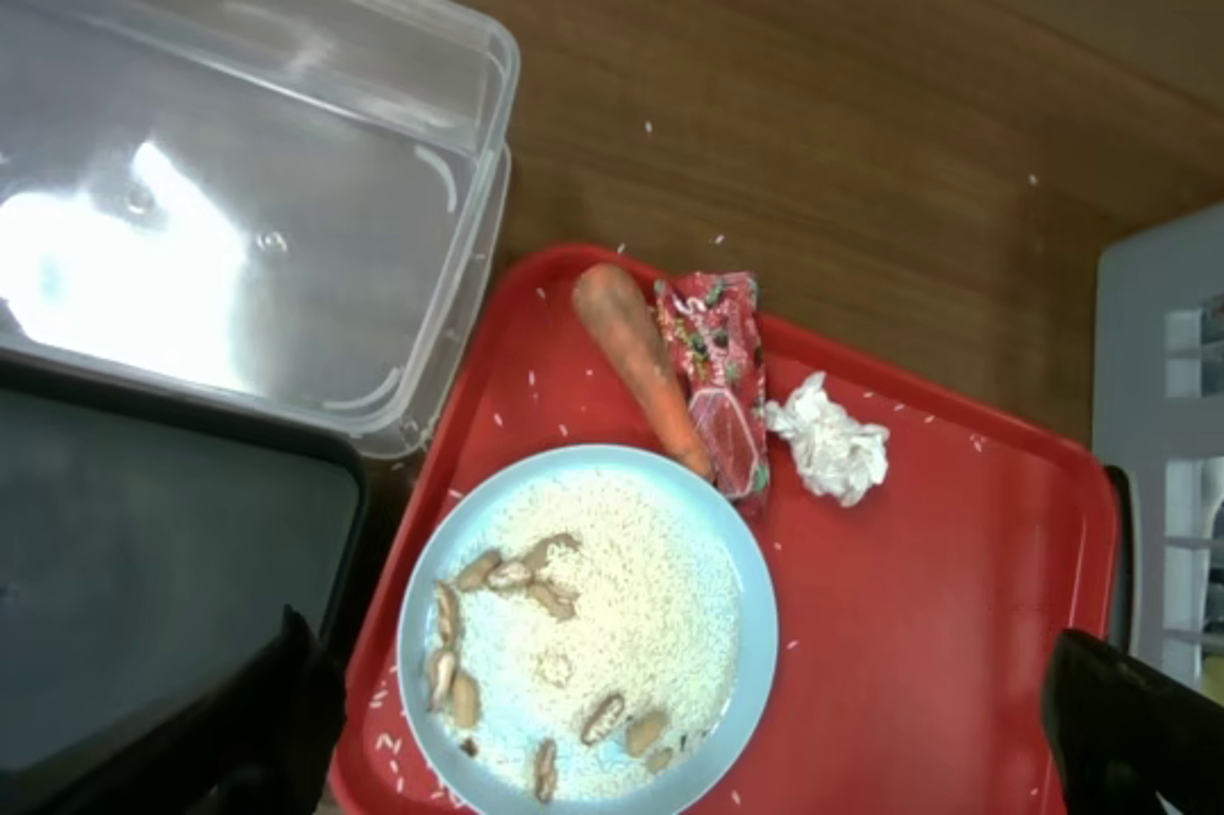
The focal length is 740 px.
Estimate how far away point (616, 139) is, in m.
0.428
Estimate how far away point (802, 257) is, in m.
0.450
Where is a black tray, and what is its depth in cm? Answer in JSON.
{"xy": [162, 509], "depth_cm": 32.4}
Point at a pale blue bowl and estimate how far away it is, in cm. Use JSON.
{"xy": [466, 782], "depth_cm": 33.3}
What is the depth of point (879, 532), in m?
0.429
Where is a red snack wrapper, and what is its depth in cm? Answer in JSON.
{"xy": [702, 303], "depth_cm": 40.0}
